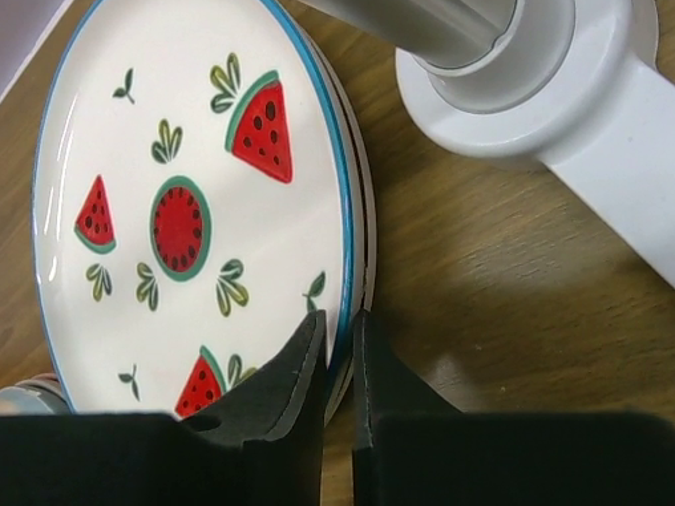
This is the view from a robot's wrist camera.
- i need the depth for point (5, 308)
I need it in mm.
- 369 mm
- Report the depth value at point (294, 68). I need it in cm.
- 17.1 cm
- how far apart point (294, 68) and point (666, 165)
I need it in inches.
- 4.5 in
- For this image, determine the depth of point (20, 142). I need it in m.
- 0.350 m
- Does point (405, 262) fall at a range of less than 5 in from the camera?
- no
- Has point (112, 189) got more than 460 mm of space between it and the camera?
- no
